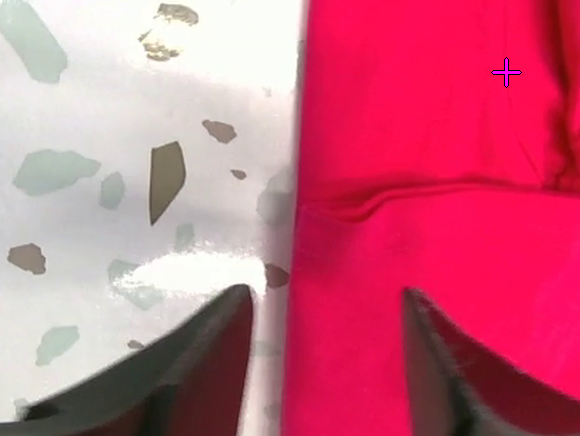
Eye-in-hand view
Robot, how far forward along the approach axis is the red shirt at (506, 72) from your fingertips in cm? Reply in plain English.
In the gripper's forward direction, the gap from the tips to the red shirt at (506, 72) measures 9.9 centimeters.

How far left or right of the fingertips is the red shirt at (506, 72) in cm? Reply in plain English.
Laterally, the red shirt at (506, 72) lies away from the gripper tips by 6.6 centimeters to the right.

